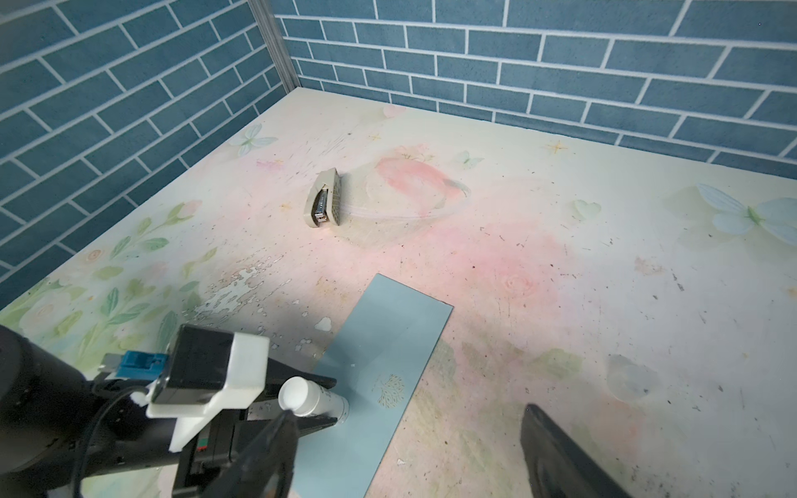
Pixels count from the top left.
| end effector tip to the white glue stick distance (centimeters) | 15.0 |
